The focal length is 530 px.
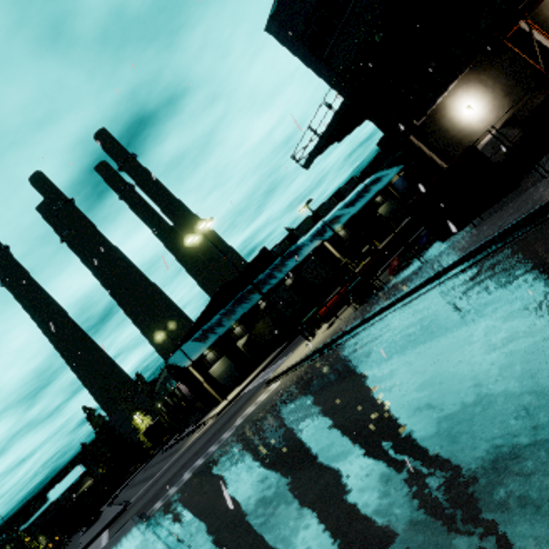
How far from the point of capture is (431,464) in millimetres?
7529

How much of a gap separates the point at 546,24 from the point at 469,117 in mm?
5361

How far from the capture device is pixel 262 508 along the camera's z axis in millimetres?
12027

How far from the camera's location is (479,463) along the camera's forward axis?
261 inches

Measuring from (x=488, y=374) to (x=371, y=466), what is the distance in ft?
7.61

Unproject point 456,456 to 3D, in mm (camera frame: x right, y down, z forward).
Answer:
(2168, 2250, 7198)

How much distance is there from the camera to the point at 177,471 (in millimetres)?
36061

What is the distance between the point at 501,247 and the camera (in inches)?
599

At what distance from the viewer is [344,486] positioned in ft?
30.5

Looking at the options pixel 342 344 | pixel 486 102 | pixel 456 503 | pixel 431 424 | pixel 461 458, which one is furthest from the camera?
pixel 486 102

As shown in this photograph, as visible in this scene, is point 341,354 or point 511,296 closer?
point 511,296

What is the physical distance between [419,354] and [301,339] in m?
34.9

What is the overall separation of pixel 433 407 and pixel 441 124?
2238cm

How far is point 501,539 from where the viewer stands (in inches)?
205

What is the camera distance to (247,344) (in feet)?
214

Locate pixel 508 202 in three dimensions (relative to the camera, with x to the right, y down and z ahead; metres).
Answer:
(7.70, -2.46, 19.79)

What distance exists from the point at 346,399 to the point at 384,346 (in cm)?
261

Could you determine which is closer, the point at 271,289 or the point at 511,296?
the point at 511,296

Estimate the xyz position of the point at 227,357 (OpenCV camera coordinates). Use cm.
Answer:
(-621, 1036, 6660)

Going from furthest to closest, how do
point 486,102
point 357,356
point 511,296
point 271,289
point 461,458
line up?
point 271,289 > point 486,102 > point 357,356 > point 511,296 > point 461,458

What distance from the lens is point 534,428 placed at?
6385 millimetres

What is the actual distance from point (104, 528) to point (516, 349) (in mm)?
44437

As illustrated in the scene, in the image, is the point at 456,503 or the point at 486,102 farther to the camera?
the point at 486,102
